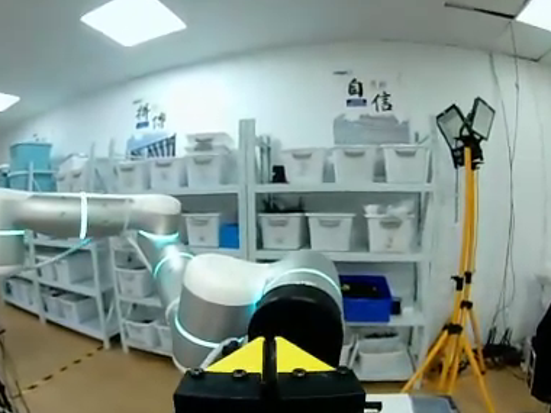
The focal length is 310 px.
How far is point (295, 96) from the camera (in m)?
2.301
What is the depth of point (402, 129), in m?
2.111
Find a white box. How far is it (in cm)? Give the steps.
Pixel: (331, 228)
Edges: (309, 231), (351, 231)
Apparent span = 351 - 309 = 42 px
Physical span ≈ 25.5 cm
Depth = focal length * physical span / apparent span = 310 * 25.5 / 42 = 188.2 cm
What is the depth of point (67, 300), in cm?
251.5
